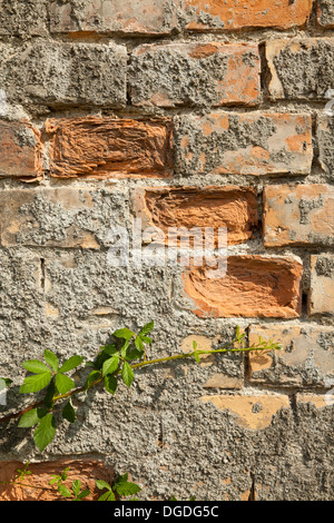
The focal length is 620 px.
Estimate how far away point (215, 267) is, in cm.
63.5
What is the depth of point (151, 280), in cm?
62.7
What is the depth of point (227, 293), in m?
0.639
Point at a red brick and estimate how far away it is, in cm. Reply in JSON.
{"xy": [244, 144], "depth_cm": 62.4}
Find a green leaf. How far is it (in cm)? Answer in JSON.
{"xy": [45, 432], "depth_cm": 60.1}
